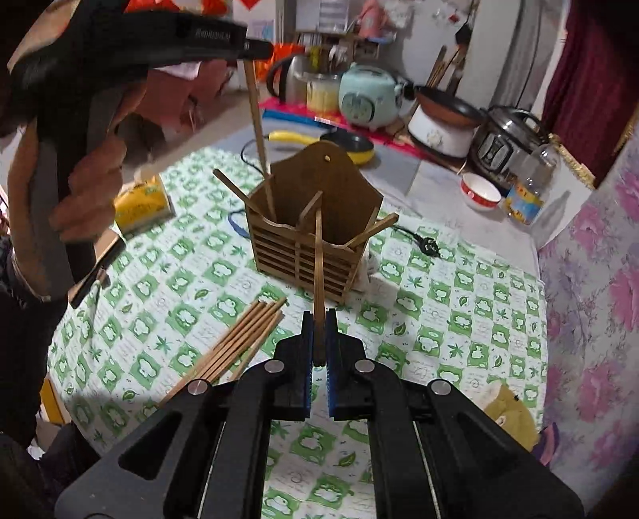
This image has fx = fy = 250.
Q: which of the surface at <294, 260> and the bottle at <526, 192> does the camera see from farther away
A. the bottle at <526, 192>
B. the surface at <294, 260>
A: A
Q: At what distance from the camera does the yellow electric pan at <357, 144> appear?
A. 41.3 cm
B. 60.2 cm
A: B
Q: Work out how far the red-and-white bowl at <479, 192> is from the camera's viewpoint.
A. 24.3 cm
B. 109.4 cm
C. 11.5 cm
D. 51.6 cm
A: D
